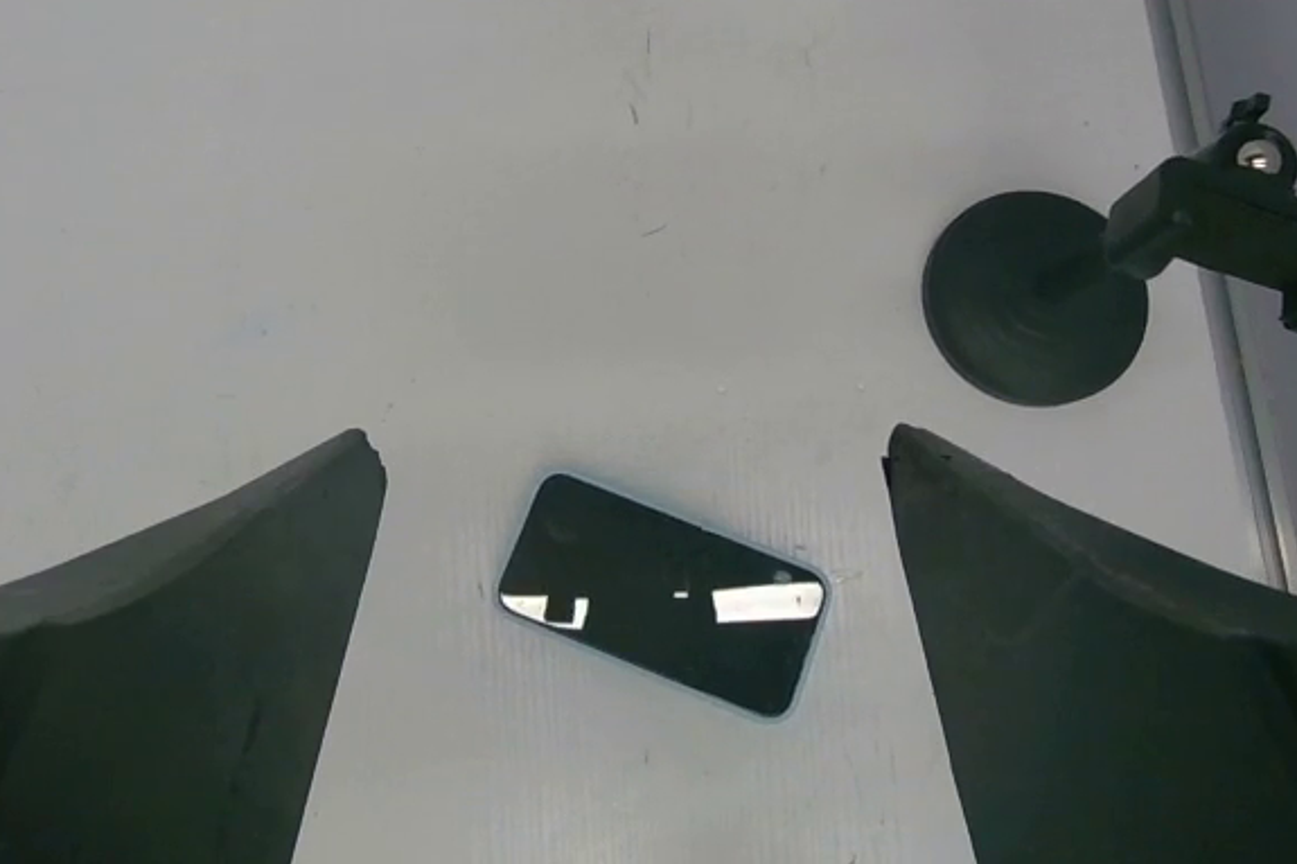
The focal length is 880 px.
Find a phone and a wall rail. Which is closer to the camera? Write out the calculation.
Phone: at (664, 594), depth ~ 41.1 cm
Wall rail: at (1178, 125), depth ~ 48.4 cm
Comparison: 41.1 < 48.4
Closer: phone
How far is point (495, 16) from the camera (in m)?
0.49
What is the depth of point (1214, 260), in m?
0.28
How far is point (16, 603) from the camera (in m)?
0.08
